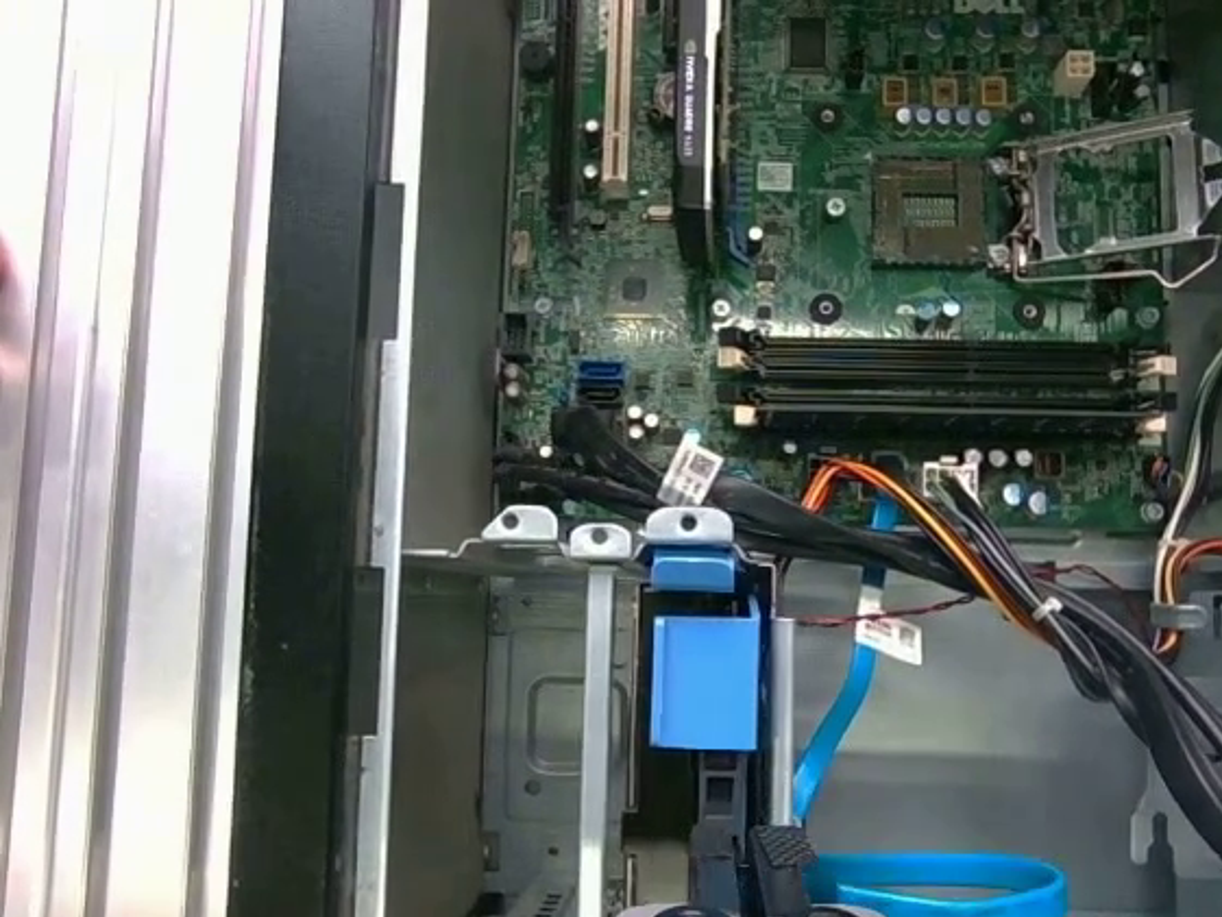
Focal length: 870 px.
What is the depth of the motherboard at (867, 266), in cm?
31.6
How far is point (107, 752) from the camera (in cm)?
33.5
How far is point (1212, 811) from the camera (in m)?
0.20
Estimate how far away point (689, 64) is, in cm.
25.6
